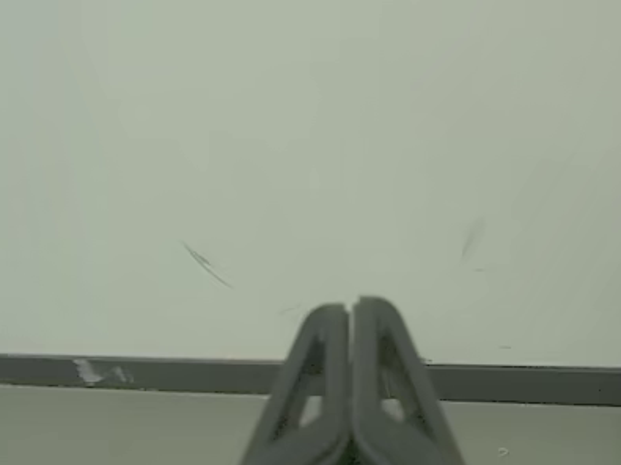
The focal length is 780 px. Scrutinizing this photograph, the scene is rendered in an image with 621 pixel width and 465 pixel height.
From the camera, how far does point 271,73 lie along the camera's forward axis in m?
0.545

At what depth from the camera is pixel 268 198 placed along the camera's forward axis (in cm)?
57.5

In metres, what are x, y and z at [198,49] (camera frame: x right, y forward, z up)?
(-0.074, 0.550, 0.121)

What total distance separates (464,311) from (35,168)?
1.119ft

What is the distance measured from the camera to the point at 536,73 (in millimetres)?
511

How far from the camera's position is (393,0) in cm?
51.3

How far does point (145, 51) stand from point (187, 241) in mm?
137

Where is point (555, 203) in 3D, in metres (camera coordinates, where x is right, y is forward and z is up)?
(0.167, 0.536, 0.019)

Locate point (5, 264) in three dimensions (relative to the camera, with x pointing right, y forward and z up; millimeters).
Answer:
(-248, 638, -27)

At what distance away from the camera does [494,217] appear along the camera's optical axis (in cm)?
54.7

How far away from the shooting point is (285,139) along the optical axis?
558 millimetres

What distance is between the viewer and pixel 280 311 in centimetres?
60.5

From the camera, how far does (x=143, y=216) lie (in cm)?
60.0

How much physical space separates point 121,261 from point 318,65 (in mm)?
218

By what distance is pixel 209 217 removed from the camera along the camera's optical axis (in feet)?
1.932
